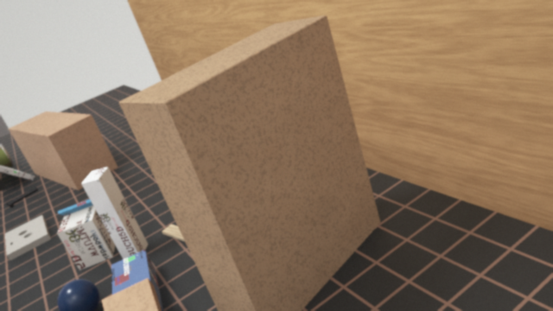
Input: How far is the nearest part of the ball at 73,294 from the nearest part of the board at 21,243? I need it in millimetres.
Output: 232 mm.
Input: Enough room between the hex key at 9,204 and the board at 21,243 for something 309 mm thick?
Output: No.
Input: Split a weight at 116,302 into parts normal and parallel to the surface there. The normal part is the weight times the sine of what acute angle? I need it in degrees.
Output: 64°.
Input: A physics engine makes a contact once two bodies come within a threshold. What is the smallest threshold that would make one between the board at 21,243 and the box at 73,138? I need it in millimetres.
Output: 93 mm.
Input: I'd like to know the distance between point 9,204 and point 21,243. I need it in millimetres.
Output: 232 mm.
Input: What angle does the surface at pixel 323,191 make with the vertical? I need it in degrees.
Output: 0°.
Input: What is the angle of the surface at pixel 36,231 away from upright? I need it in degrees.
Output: 90°.
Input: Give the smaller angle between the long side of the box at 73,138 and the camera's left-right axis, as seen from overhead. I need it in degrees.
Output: 44°.
